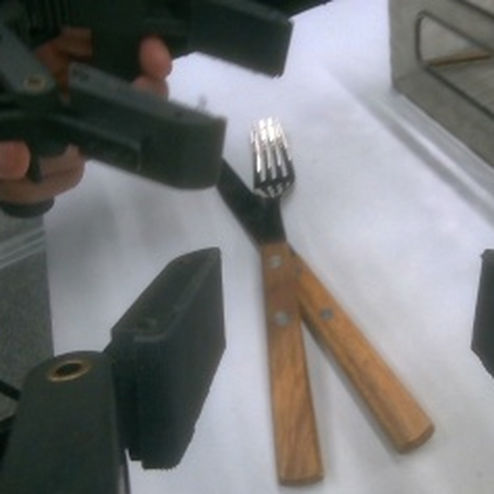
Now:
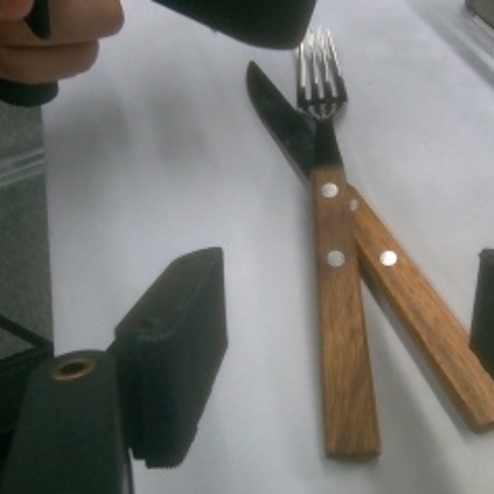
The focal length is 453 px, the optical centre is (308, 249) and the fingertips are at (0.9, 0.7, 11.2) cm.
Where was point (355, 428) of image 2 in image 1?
[301, 457]
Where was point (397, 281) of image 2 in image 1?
[334, 332]
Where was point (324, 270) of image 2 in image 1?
[273, 329]
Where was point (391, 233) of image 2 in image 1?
[330, 291]
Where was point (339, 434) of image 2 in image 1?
[288, 464]
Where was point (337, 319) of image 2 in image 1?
[284, 369]
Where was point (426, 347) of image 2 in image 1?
[358, 385]
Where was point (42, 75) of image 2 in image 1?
[41, 195]
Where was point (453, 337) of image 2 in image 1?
[379, 375]
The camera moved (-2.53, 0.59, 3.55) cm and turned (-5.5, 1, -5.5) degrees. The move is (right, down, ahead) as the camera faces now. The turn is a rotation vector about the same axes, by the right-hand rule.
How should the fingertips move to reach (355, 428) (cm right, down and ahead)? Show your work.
Same point in image 1: (301, 457)
Lens distortion: small
With the camera's turn undone = (301, 457) rotated by (5.5, -1, 5.5) degrees = (276, 405)
Shift in x = 276 - 355 = -79 px
Pixels from centre = 276 - 308 = -32 px
Depth = (focal length × move right - pixels from centre × move ahead) / shift = (453 × (-2.53) - (-32) × 3.55) / (-79) = (-1146.09 - (-113.6)) / (-79) = -1032.49 / (-79) = 13.1 cm
Right of the camera = (x - centre x) × depth / focal length = (355 - 308) × 13.1 / 453 = 1.4 cm
Down from the camera = (y - centre y) × depth / focal length = (428 - 249) × 13.1 / 453 = 5.2 cm
From the fingertips = (right, down, depth) - fingertips = (1.4, 5.2, 13.1) - (0.9, 0.7, 11.2) = (0.5, 4.5, 1.9) cm
Between the fingers? no
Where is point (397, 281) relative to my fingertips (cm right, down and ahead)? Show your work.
Same point in image 1: (334, 332)
Lens distortion: small
With the camera's turn undone = (334, 332) rotated by (5.5, -1, 5.5) degrees = (320, 289)
Shift in x = 320 - 397 = -77 px
Pixels from centre = 320 - 308 = 12 px
Depth = (focal length × move right - pixels from centre × move ahead) / shift = (453 × (-2.53) - 12 × 3.55) / (-77) = (-1146.09 - 42.6) / (-77) = -1188.69 / (-77) = 15.4 cm
Right of the camera = (x - centre x) × depth / focal length = (397 - 308) × 15.4 / 453 = 3.0 cm
Down from the camera = (y - centre y) × depth / focal length = (281 - 249) × 15.4 / 453 = 1.1 cm
From the fingertips = (right, down, depth) - fingertips = (3.0, 1.1, 15.4) - (0.9, 0.7, 11.2) = (2.1, 0.4, 4.2) cm
Between the fingers? no
